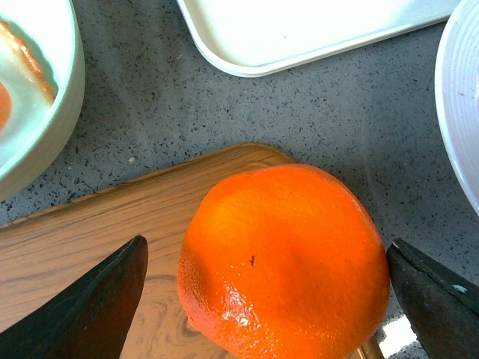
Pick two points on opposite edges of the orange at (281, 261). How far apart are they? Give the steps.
Actual size ≈ 6.7 cm
Endpoints: (179, 261), (385, 261)
Size in the image = 385 - 179 = 206 px
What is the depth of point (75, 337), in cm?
6.5
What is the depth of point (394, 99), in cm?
19.4
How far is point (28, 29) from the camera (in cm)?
15.3
